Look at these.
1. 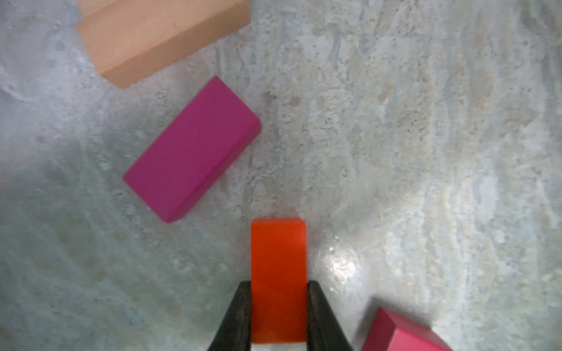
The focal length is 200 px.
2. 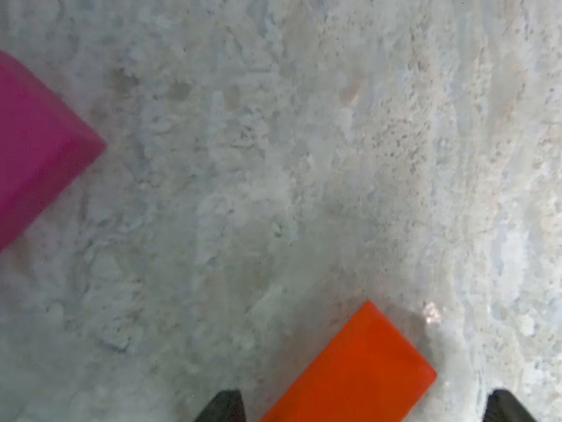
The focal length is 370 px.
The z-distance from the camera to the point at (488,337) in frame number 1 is 4 inches.
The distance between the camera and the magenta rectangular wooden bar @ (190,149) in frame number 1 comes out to 3 inches.
